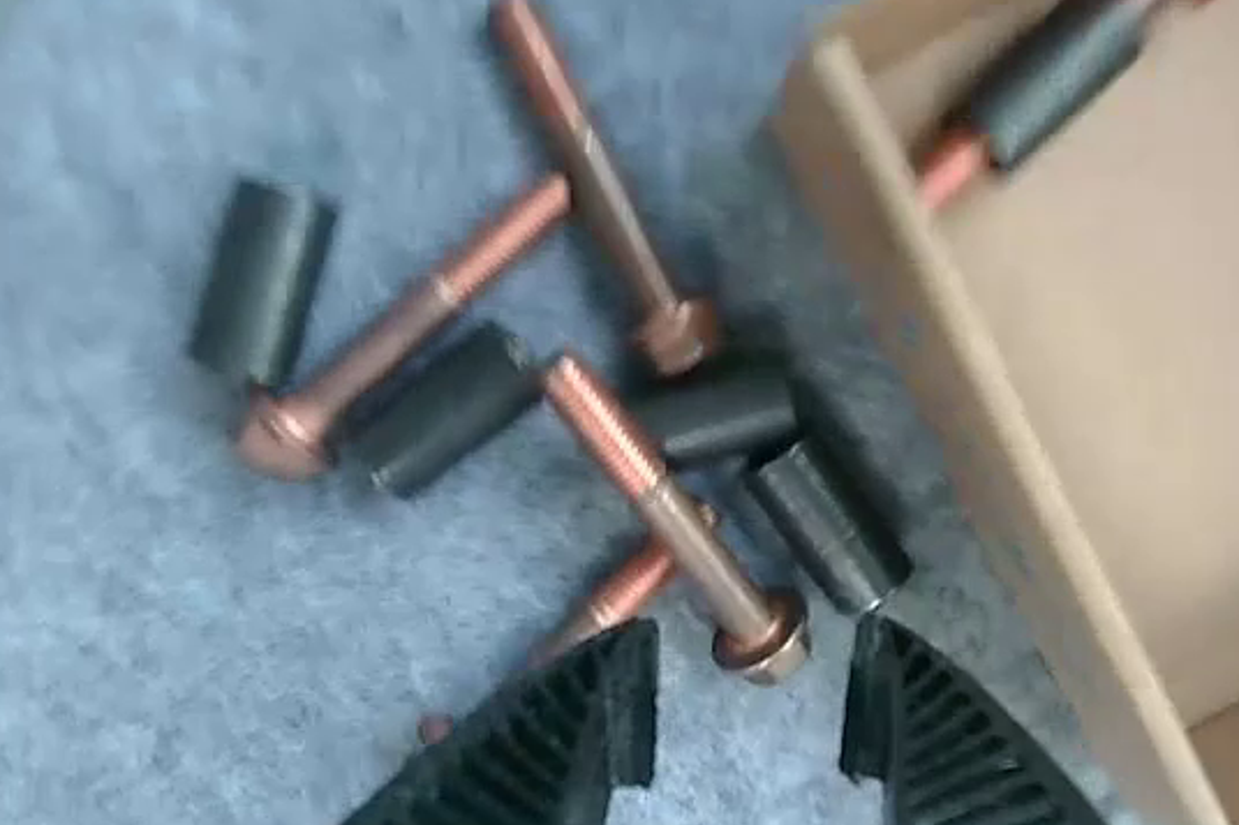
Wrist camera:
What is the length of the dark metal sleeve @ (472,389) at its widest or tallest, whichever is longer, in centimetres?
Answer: It's about 3.5 centimetres long.
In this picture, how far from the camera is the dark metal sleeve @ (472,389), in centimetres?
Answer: 18.4 centimetres.
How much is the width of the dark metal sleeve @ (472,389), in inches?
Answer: Roughly 0.6 inches.
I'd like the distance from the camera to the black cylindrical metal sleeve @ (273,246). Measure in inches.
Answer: 7.1 inches from the camera.
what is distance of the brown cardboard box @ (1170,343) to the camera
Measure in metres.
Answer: Maybe 0.207 metres.
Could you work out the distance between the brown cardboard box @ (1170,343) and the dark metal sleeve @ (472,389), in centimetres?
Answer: About 13.5 centimetres apart.
